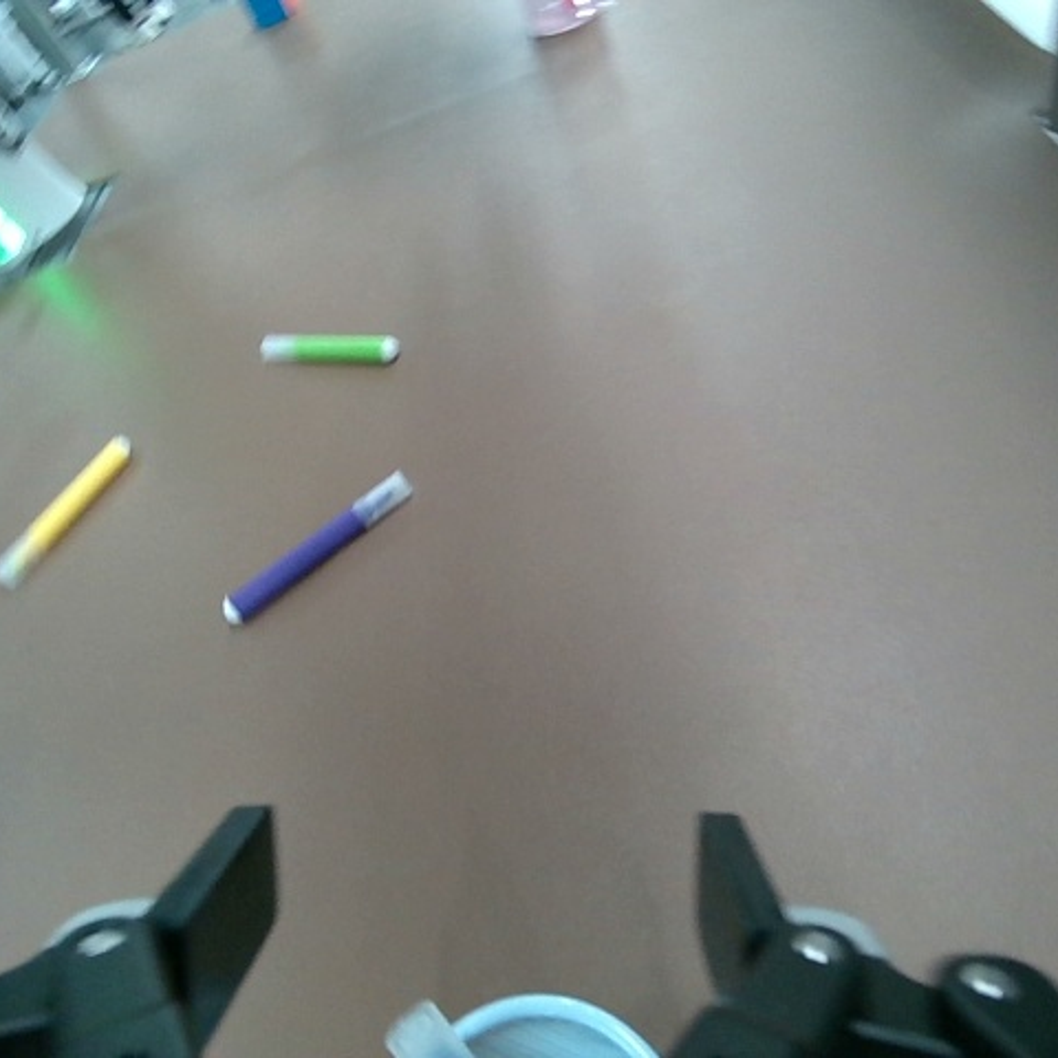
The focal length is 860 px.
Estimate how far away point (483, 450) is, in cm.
52.8
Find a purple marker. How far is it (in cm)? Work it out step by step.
Location: (371, 508)
Opposite edges: (225, 618), (407, 481)
Span in pixels = √((407 − 225)² + (618 − 481)²) = 228 px
Physical span ≈ 13.4 cm
Distance from the camera = focal length × physical span / span in pixels = 860 × 13.4 / 228 = 50.5 cm
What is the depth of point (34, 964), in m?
0.11
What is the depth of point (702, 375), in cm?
50.5
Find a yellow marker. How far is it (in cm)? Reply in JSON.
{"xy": [42, 534], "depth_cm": 62.3}
